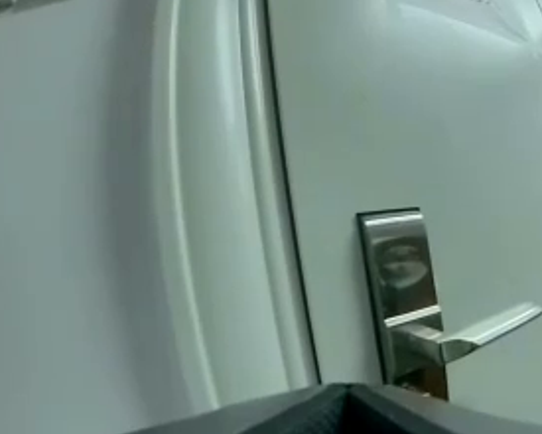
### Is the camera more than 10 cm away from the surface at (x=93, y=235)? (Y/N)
Y.

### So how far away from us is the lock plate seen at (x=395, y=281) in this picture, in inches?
~9.6 in.

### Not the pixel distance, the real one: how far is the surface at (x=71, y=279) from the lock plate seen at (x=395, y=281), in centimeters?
~27.2 cm.

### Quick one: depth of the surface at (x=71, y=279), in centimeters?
~22.4 cm.

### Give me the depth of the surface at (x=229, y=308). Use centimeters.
~22.7 cm.

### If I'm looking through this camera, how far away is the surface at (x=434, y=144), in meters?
~0.282 m.

